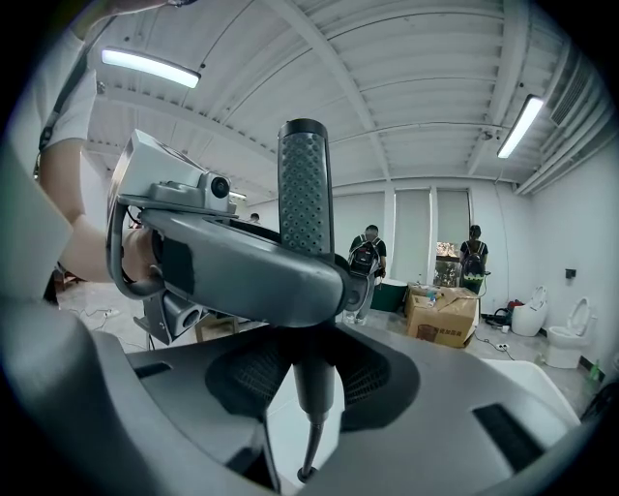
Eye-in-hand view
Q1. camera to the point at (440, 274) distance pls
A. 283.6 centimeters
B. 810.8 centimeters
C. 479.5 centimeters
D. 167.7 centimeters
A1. A.

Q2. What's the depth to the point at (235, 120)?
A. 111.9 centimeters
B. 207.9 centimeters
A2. B.

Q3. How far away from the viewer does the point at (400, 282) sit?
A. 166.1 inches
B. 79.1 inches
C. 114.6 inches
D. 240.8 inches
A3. C.

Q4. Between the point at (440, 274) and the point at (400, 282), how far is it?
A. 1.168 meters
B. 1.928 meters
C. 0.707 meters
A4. A.

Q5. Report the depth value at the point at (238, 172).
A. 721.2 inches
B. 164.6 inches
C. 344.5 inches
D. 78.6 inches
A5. B.

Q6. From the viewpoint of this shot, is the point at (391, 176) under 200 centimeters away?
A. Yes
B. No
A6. B.

